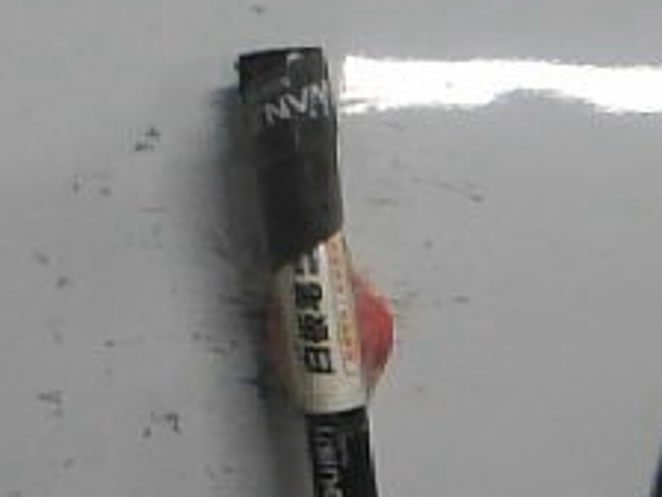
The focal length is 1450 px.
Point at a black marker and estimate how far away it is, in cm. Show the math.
Pixel: (285, 84)
Edges: (287, 361), (362, 349)
Size in the image = sqrt((362 - 287)^2 + (361 - 349)^2) = 76 px
Physical size: about 1.7 cm
Depth = focal length * physical size / size in the image = 1450 * 1.7 / 76 = 32.4 cm
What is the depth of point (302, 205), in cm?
31.8
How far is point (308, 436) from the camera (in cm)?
32.5
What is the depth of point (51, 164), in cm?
34.7
